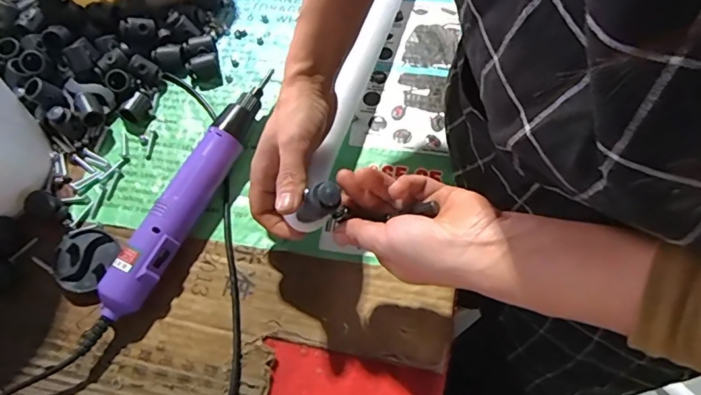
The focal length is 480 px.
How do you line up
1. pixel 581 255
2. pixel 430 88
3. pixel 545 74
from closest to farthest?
1. pixel 545 74
2. pixel 581 255
3. pixel 430 88

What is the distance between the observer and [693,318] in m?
0.225

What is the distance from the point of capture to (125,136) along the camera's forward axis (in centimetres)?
50.5

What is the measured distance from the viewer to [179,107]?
51.8cm

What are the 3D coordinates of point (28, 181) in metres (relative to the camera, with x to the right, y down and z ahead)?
(-0.306, -0.015, 0.455)

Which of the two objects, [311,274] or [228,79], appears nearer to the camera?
[311,274]

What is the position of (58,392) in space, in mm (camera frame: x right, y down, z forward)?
(-242, 162, 397)

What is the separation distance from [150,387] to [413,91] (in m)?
0.376

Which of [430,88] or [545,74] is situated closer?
[545,74]

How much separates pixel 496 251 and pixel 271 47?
383mm

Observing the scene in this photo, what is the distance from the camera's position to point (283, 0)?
58.0cm

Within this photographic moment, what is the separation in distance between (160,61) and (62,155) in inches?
5.65

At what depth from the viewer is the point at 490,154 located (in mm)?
338

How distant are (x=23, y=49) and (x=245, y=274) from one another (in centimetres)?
34.0

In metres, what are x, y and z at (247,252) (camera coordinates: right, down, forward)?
(-0.096, 0.051, 0.445)

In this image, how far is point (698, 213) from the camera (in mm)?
162

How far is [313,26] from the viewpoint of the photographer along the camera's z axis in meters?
0.356

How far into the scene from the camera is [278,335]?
413mm

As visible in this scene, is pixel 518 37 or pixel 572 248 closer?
pixel 518 37

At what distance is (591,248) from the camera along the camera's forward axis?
255 millimetres

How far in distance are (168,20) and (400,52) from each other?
262 mm

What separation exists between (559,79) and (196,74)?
0.439 metres

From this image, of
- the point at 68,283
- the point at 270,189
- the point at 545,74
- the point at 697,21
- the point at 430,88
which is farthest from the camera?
the point at 430,88
